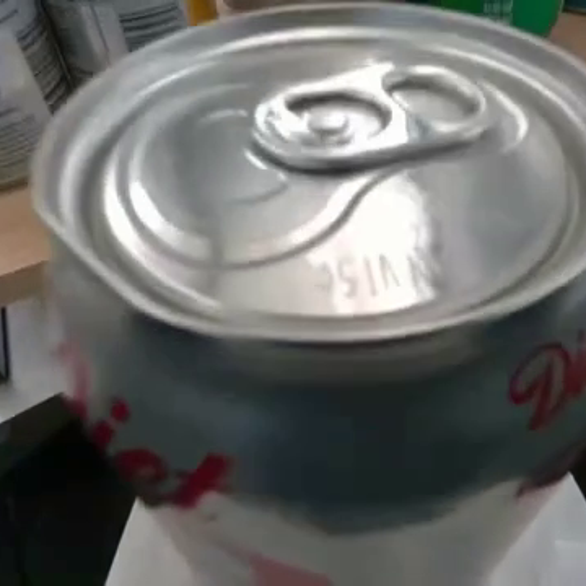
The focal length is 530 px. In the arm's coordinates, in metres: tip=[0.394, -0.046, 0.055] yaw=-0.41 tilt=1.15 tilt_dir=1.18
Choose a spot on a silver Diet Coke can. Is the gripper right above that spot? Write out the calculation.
Silver Diet Coke can: at (339, 176)
Spot straight below the gripper: (350, 382)
Gap right in the picture: about -0.002 m
Gap up in the picture: about 0.006 m
Picture right, in the arm's axes = (cos(yaw), sin(yaw)) = (cos(-0.41), sin(-0.41)) = (0.917, -0.399)
Picture up, in the arm's axes = (-sin(yaw), cos(yaw)) = (0.399, 0.917)
Move = gap right * picture right + gap up * picture up = -0.002 * (0.917, -0.399) + 0.006 * (0.399, 0.917) = (0.001, 0.006) m
Goal = tip + move = (0.394, -0.046) + (0.001, 0.006) = (0.395, -0.040) m
Distance to move = sqrt(0.001^2 + 0.006^2) = 0.006 m
Lined up (within 0.02 m)? 0.006 < 0.02, so yes
